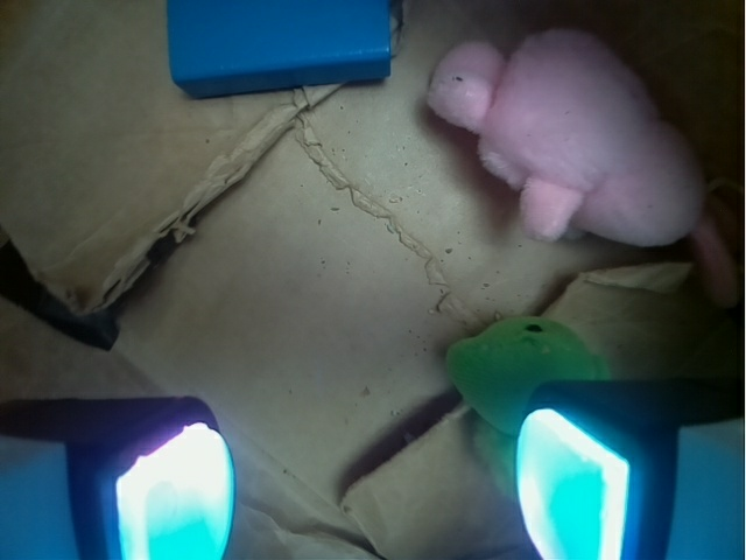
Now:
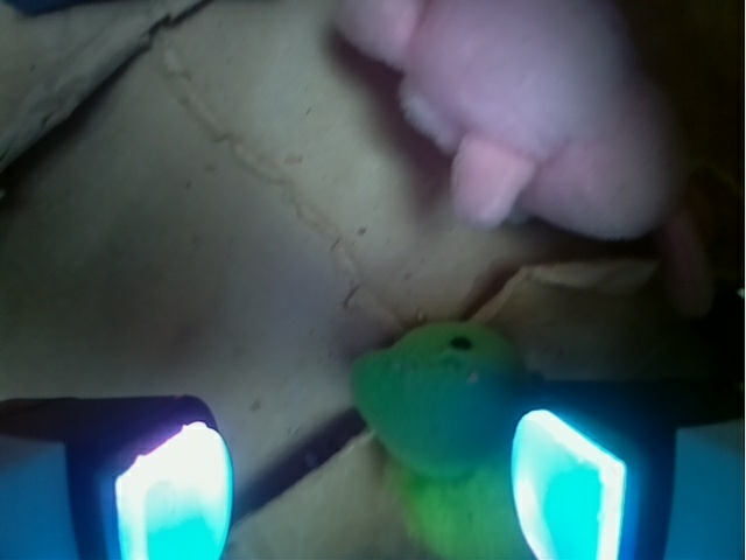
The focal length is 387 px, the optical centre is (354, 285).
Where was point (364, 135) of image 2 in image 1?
[448, 179]
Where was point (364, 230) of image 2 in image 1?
[450, 250]
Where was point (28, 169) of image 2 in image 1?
[207, 213]
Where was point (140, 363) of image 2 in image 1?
[283, 355]
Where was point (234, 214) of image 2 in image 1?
[353, 241]
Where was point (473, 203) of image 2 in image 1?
[538, 224]
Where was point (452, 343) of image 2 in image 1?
[527, 328]
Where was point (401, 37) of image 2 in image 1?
[479, 113]
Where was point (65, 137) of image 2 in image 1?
[235, 190]
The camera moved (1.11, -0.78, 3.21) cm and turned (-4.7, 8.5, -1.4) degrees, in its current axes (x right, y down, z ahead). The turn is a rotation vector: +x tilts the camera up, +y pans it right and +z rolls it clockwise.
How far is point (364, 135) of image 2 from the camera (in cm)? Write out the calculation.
Same point in image 1: (448, 179)
Lens distortion: small
With the camera's turn undone = (448, 179) rotated by (4.7, -8.5, 1.4) degrees = (393, 149)
Disparity in x = 393 - 364 = 29 px
Pixels from centre = 393 - 354 = 39 px
Depth = (focal length * move right - pixels from centre * move ahead) / disparity = (387 * 1.11 - 39 * 3.21) / 29 = (429.57 - 125.19) / 29 = 304.38 / 29 = 10.5 cm
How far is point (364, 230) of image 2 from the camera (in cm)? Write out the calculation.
Same point in image 1: (450, 250)
Lens distortion: small
With the camera's turn undone = (450, 250) rotated by (4.7, -8.5, 1.4) degrees = (393, 221)
Disparity in x = 393 - 364 = 29 px
Pixels from centre = 393 - 354 = 39 px
Depth = (focal length * move right - pixels from centre * move ahead) / disparity = (387 * 1.11 - 39 * 3.21) / 29 = (429.57 - 125.19) / 29 = 304.38 / 29 = 10.5 cm
